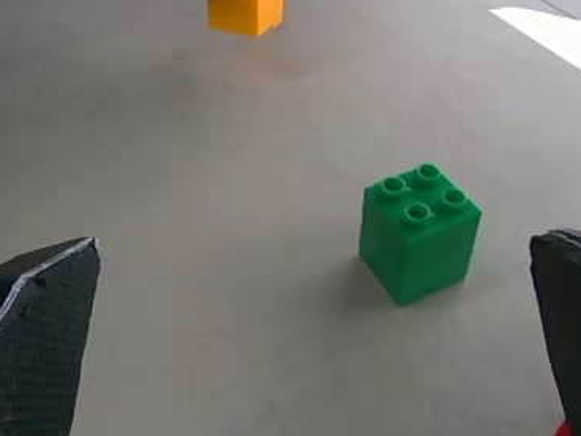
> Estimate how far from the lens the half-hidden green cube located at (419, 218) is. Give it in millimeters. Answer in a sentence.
The half-hidden green cube located at (419, 218) sits 206 mm from the camera.
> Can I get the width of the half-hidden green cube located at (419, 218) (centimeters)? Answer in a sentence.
The real-world width of the half-hidden green cube located at (419, 218) is close to 4.7 cm.
